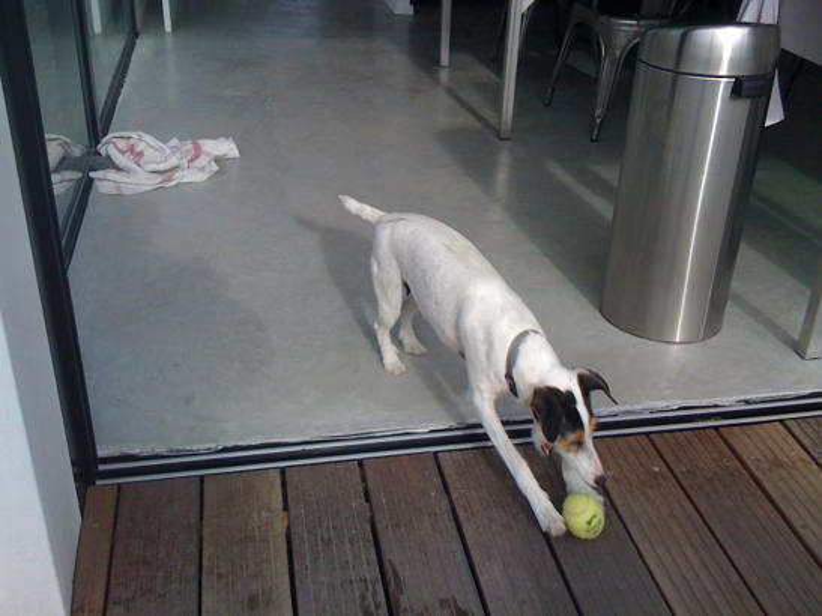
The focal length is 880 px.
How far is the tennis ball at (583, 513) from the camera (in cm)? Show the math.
Edges: (583, 493), (583, 539)
Actual size ≈ 10.5 cm
Size in the image = 539 - 493 = 46 px
Depth = focal length · actual size / size in the image = 880 · 10.5 / 46 = 200.9 cm
